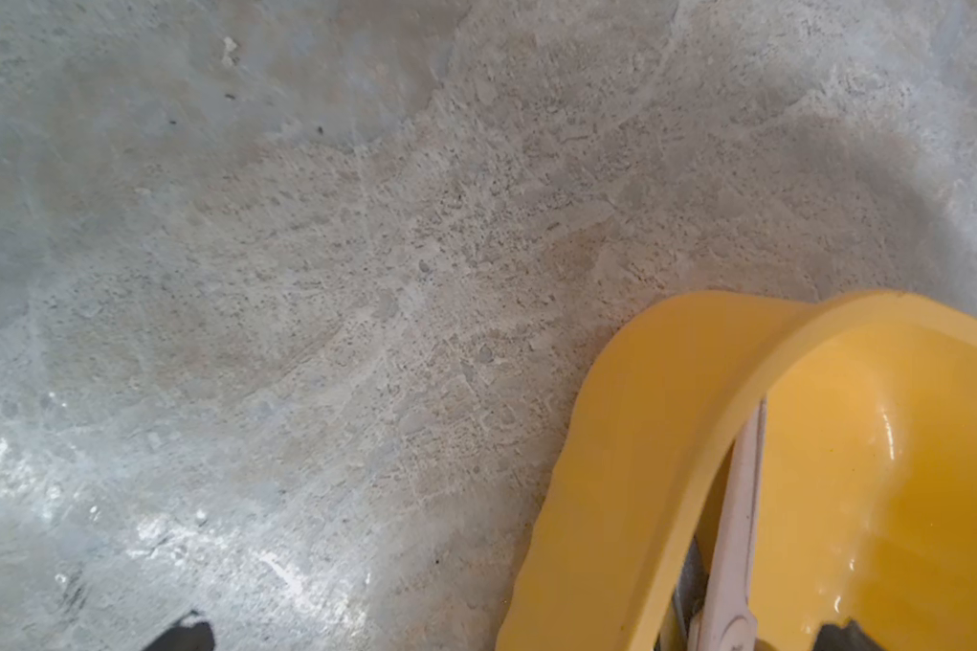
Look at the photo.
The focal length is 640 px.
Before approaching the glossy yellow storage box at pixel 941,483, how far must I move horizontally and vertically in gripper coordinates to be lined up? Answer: right by 140 millimetres, down by 63 millimetres
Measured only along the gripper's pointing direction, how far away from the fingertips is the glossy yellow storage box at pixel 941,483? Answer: ~100 millimetres
